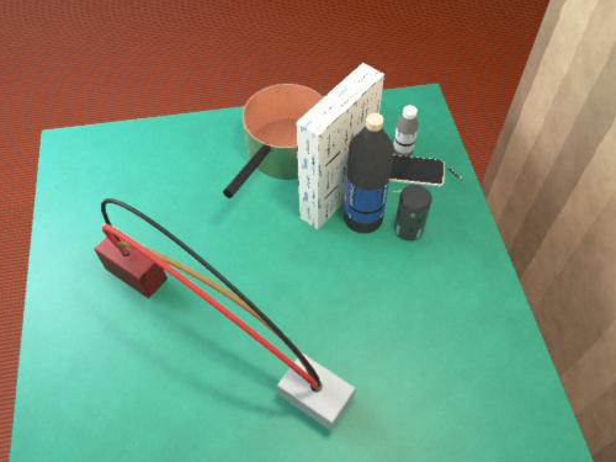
Which is closer to where the photo was taken from, the pot at column 275, row 128 or the bottle at column 367, row 176?
bottle
Depth to the box at column 332, row 142, please. Give it in m. Leave out the unit.
1.13
what depth is the surface at column 604, row 396 at
Give it in m. Leave out the unit.
1.44
How far off is the surface at column 260, row 77 from whoever took this picture in m? Leave out the unit.
2.69
